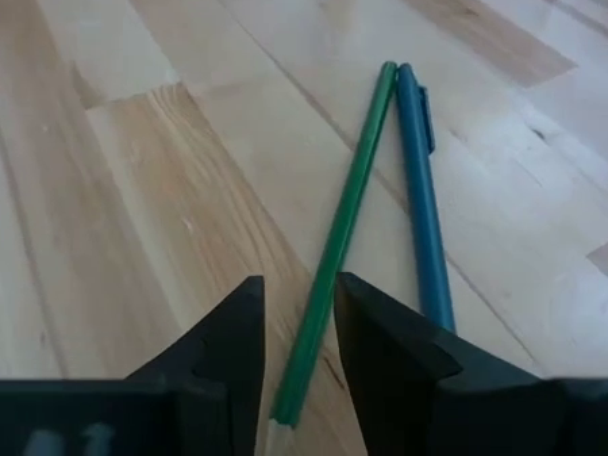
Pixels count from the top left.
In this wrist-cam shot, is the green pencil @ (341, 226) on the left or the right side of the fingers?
Right.

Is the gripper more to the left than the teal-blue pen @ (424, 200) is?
yes

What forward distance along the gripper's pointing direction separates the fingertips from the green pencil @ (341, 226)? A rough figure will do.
I'd say 4 centimeters.

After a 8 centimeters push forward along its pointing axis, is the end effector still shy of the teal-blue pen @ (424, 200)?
no

